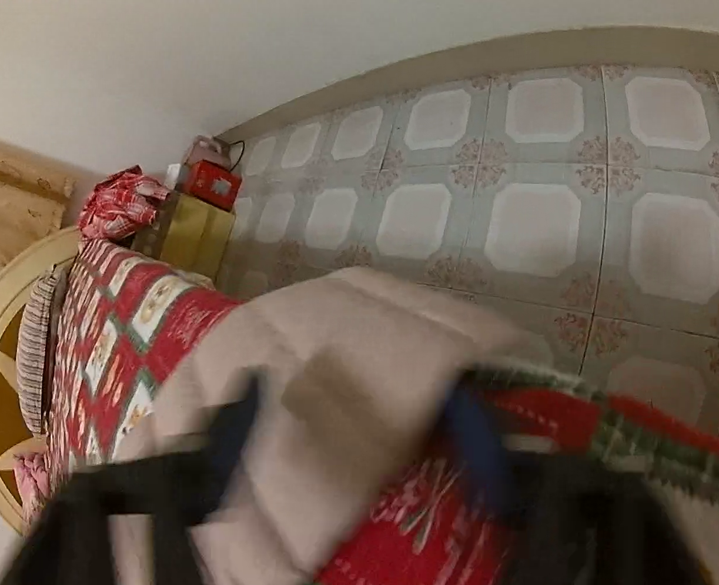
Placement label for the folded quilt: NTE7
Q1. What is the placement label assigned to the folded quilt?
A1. NTE7

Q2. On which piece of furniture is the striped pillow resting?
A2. On the bed

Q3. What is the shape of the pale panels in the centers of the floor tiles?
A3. Squares with cut corners

Q4. Measure how far the nightstand at pixel 196,229 and pixel 644,314 are from each other. Report lengths in centimeters.
A4. The direct distance between the nightstand at pixel 196,229 and pixel 644,314 works out to 142.0 centimeters.

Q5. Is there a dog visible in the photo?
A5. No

Q6. farther from camera: pixel 405,47 than pixel 374,85?
A6. Nope.

